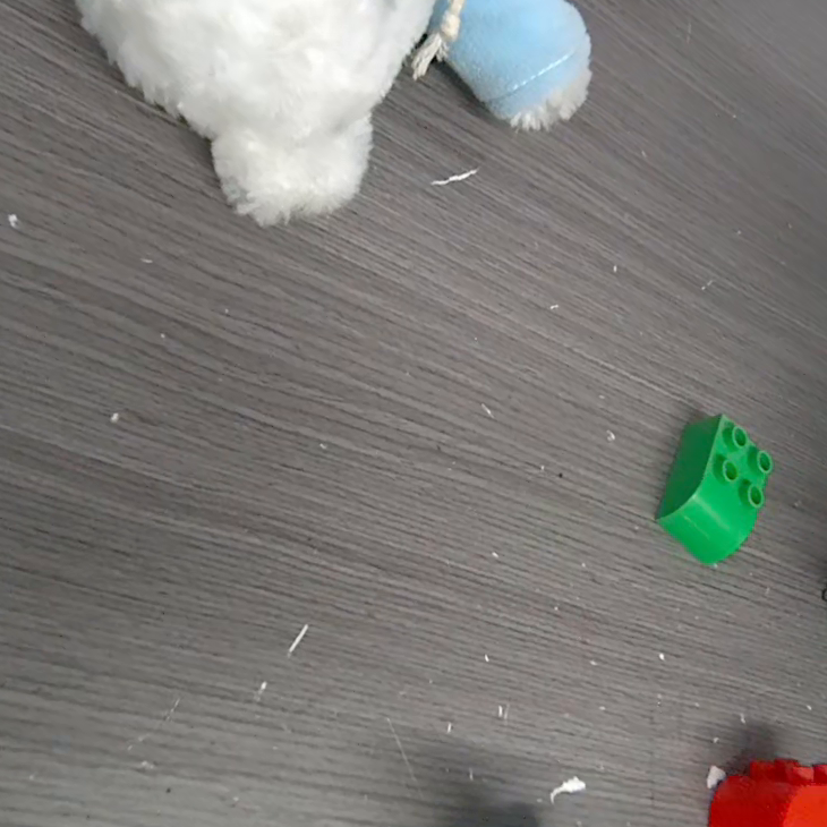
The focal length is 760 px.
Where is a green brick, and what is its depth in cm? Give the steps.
Position in the image: (721, 468)
Edge pixels: (670, 475), (761, 505)
Apparent size = √((761 - 670)² + (505 - 475)²) = 96 px
Actual size ≈ 3.6 cm
Distance = focal length × actual size / apparent size = 760 × 3.6 / 96 = 28.5 cm
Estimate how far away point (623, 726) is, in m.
0.281
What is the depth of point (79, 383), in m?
0.212
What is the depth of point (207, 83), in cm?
19.7
